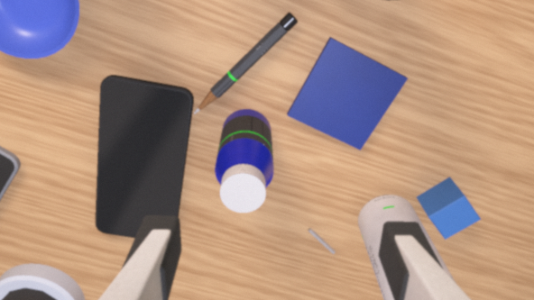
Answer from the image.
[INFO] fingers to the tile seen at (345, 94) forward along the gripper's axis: 25 centimeters
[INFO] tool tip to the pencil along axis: 25 centimeters
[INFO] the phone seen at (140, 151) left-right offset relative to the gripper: Left: 11 centimeters
